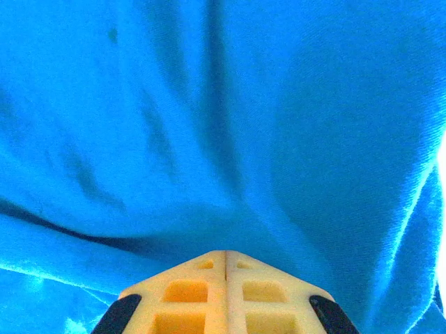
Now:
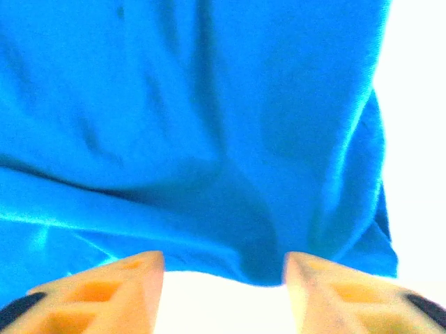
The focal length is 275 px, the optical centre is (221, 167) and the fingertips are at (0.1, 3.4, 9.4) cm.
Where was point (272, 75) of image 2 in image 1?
[303, 123]
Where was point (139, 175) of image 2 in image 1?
[144, 221]
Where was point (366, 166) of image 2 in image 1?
[424, 237]
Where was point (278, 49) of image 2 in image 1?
[310, 92]
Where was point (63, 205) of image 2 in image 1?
[59, 256]
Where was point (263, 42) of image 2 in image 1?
[291, 83]
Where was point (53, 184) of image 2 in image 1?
[47, 230]
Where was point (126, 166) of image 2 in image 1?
[128, 211]
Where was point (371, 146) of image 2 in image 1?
[428, 211]
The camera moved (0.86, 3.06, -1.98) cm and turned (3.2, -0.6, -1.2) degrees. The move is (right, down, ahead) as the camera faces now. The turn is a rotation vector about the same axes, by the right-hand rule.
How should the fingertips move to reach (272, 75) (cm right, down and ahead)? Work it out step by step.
Same point in image 1: (303, 123)
Lens distortion: small
Corrected for the turn = (303, 123) rotated by (-3.2, 0.6, 1.2) degrees = (306, 140)
Parallax in y = 140 - 75 = 65 px
Pixels from centre = 140 - 167 = -27 px
Depth = (focal length * move down - pixels from centre * move ahead) / parallax = (275 * 3.06 - (-27) * (-1.98)) / 65 = (841.5 - 53.46) / 65 = 788.04 / 65 = 12.1 cm
Right of the camera = (x - centre x) * depth / focal length = (272 - 221) * 12.1 / 275 = 2.2 cm
Down from the camera = (y - centre y) * depth / focal length = (75 - 167) * 12.1 / 275 = -4.0 cm
Offset = (right, down, depth) - fingertips = (2.2, -4.0, 12.1) - (0.1, 3.4, 9.4) = (2.1, -7.4, 2.7) cm
Would the fingertips close on that exact spot? no
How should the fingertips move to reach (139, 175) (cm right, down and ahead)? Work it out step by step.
Same point in image 1: (144, 221)
Lens distortion: small
Corrected for the turn = (144, 221) rotated by (-3.2, 0.6, 1.2) degrees = (145, 235)
Parallax in y = 235 - 175 = 60 px
Pixels from centre = 235 - 167 = 68 px
Depth = (focal length * move down - pixels from centre * move ahead) / parallax = (275 * 3.06 - 68 * (-1.98)) / 60 = (841.5 - (-134.64)) / 60 = 976.14 / 60 = 16.3 cm
Right of the camera = (x - centre x) * depth / focal length = (139 - 221) * 16.3 / 275 = -4.9 cm
Down from the camera = (y - centre y) * depth / focal length = (175 - 167) * 16.3 / 275 = 0.5 cm
Offset = (right, down, depth) - fingertips = (-4.9, 0.5, 16.3) - (0.1, 3.4, 9.4) = (-5.0, -2.9, 6.9) cm
Would the fingertips close on that exact spot? no
